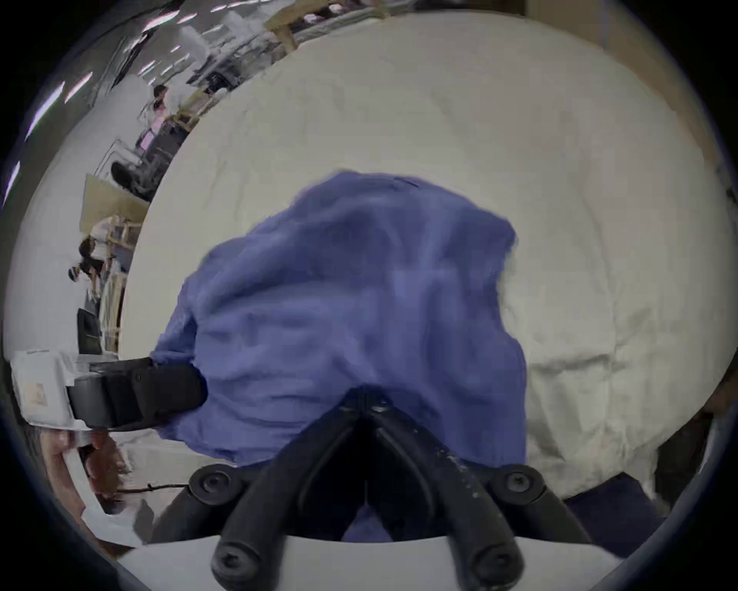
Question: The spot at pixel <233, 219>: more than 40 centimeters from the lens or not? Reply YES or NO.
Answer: NO

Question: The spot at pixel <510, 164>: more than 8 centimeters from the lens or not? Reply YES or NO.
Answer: YES

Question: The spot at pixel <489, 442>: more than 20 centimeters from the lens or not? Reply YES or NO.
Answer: NO

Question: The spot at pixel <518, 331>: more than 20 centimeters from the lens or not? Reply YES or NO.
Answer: NO

